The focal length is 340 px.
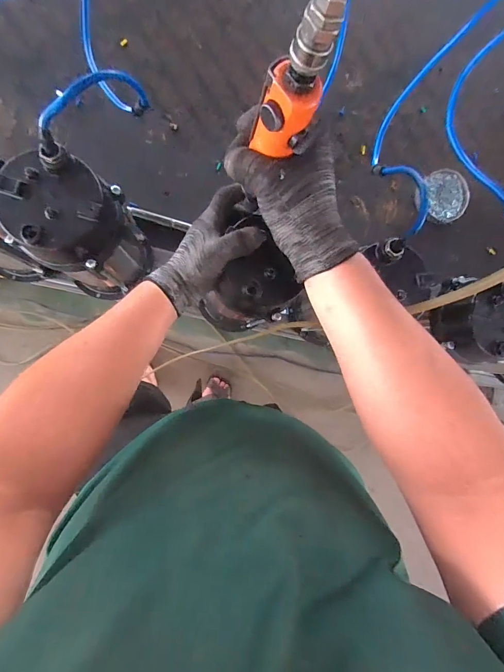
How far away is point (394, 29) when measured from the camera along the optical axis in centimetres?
72.2

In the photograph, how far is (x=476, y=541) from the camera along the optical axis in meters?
0.241

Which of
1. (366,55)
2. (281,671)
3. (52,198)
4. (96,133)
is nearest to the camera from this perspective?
(281,671)

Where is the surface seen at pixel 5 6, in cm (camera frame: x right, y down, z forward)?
(-38.6, -51.5, 53.6)

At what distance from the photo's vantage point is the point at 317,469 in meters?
0.322

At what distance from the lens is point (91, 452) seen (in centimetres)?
29.6

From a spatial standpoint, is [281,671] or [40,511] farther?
[40,511]

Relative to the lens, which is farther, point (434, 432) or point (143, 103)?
point (143, 103)

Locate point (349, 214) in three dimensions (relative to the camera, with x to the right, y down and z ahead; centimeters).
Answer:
(19.7, -24.5, 69.2)

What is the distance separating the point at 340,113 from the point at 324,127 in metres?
0.043

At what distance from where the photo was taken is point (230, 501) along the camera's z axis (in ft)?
0.865

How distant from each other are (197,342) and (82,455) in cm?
103.0

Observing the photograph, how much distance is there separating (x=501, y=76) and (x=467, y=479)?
0.869m

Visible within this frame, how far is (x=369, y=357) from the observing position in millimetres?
302

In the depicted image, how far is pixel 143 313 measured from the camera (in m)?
0.347

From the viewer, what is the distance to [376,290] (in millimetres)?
301

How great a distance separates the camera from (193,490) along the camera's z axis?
0.844ft

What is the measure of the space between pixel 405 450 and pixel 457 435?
45mm

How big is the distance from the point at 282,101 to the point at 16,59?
0.616 m

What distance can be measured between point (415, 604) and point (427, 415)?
0.129m

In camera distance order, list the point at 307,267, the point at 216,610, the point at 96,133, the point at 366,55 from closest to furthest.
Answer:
the point at 216,610 < the point at 307,267 < the point at 96,133 < the point at 366,55

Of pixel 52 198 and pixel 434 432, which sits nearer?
pixel 434 432

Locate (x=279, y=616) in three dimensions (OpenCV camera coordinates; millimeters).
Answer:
(16, 161, 197)
